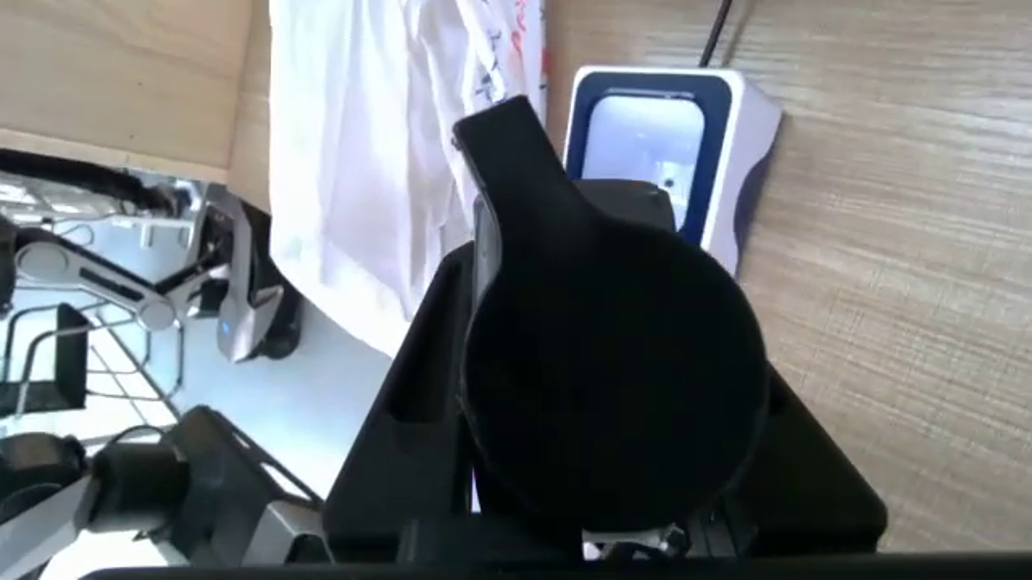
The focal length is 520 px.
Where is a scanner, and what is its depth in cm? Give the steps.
Location: (653, 129)
Opposite edges: (569, 124), (748, 177)
Size in pixels = sqrt((748 - 569)**2 + (177 - 124)**2) = 187 px
Real size ~ 9.6 cm
Depth = focal length * real size / size in pixels = 520 * 9.6 / 187 = 26.7 cm
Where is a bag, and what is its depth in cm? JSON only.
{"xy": [379, 145], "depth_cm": 42.8}
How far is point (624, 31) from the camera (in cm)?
33.8
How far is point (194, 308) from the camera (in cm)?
190.8
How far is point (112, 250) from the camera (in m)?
2.97
